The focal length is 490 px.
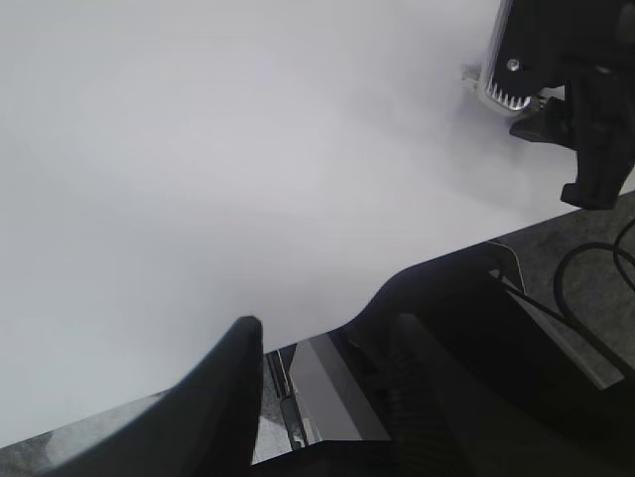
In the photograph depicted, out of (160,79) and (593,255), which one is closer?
(160,79)

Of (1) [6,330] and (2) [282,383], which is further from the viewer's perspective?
(2) [282,383]

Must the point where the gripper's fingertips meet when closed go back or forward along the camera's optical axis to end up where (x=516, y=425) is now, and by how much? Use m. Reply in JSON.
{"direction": "back", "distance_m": 0.047}

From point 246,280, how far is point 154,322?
0.06 m

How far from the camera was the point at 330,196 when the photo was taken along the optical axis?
0.33 metres

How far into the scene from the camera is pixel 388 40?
324 millimetres

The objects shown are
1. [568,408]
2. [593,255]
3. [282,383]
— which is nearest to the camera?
[568,408]

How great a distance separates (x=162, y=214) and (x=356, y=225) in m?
0.13

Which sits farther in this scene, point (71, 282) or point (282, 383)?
point (282, 383)

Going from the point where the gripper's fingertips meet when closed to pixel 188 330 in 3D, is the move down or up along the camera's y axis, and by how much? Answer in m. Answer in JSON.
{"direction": "down", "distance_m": 0.038}

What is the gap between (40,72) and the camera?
29.2 centimetres

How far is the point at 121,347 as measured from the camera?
1.016ft

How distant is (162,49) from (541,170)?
0.27 meters

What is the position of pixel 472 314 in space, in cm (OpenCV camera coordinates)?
(22.9, 13.6, 72.7)

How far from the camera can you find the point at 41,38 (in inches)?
11.44

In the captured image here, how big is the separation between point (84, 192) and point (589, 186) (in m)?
0.28

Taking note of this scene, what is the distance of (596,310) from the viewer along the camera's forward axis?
127.2cm

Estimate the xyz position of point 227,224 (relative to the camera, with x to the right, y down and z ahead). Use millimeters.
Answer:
(-58, 1, 315)

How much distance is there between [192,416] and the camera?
3.00 inches

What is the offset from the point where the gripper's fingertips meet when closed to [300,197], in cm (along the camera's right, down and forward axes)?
(-1.4, -4.8, 20.1)

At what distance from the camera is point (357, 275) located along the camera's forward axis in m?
0.33

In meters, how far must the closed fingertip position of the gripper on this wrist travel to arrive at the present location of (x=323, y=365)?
0.77

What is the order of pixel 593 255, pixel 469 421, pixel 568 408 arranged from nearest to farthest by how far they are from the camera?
pixel 469 421 → pixel 568 408 → pixel 593 255

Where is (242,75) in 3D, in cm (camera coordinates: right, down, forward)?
(-4.8, -9.3, 31.1)

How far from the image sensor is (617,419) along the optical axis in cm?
49.4

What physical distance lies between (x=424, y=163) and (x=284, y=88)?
107mm

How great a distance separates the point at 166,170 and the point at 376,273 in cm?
15.4
